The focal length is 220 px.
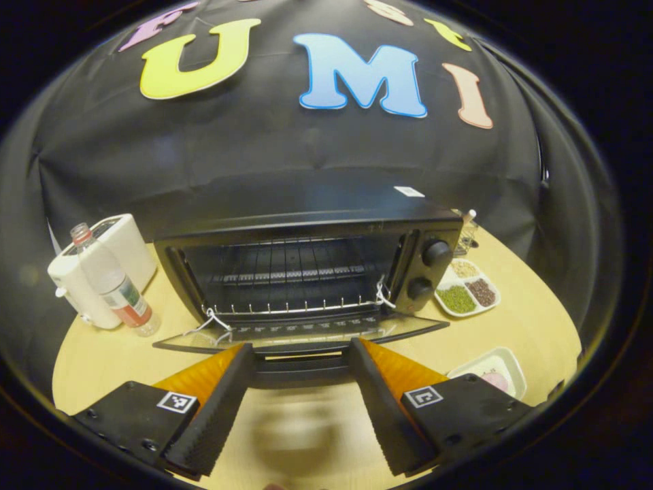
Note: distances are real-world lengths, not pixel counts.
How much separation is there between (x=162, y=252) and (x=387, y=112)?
22.69 inches

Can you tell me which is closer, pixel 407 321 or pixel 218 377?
pixel 218 377

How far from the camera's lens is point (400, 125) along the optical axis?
1.526 ft

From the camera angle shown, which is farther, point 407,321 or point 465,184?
point 465,184

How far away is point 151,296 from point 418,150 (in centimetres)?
75.6

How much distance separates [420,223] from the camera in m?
0.208

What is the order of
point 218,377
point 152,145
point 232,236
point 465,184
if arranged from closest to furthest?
point 218,377, point 232,236, point 152,145, point 465,184

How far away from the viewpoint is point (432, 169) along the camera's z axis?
0.538 m

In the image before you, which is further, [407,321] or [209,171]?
[209,171]

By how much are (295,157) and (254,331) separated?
43.4 centimetres

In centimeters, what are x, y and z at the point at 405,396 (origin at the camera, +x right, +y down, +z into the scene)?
(3.7, 7.1, 6.6)

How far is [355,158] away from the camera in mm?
508

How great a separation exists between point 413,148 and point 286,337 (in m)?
0.576

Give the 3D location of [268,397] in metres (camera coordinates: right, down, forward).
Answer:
(-0.061, 0.206, 0.192)

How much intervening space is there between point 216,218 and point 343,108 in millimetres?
438

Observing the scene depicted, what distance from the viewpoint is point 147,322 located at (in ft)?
0.779

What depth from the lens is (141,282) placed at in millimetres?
317

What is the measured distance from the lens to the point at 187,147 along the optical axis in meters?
0.390

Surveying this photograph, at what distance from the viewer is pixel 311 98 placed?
399 millimetres

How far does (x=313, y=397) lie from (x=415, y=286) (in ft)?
0.648

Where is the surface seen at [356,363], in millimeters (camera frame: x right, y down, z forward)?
(23, 88, 124)

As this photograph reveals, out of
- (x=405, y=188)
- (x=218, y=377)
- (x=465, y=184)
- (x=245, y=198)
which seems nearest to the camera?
(x=218, y=377)

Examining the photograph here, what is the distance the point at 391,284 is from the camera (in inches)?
10.15
